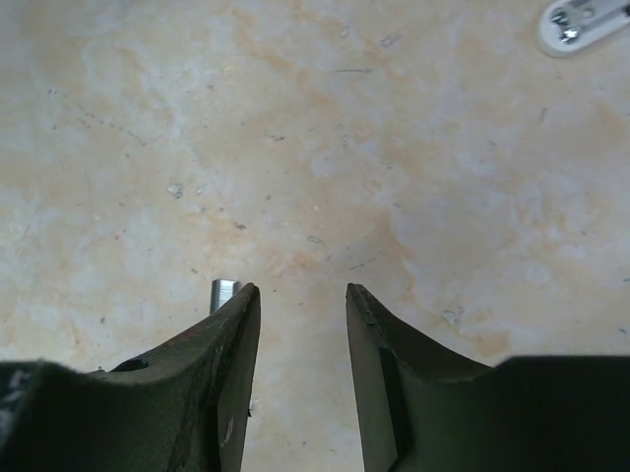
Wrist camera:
### In this image, which is closer: the spot at (397, 366) or the spot at (157, 165)?
[A] the spot at (157, 165)
[B] the spot at (397, 366)
B

### What's the camera depth reading for the spot at (363, 167)?
[A] 103 mm
[B] 213 mm
[C] 148 mm
[D] 71 mm
B

### distance camera the spot at (227, 206)
[A] 154 mm
[B] 220 mm
[C] 108 mm
[D] 75 mm
B

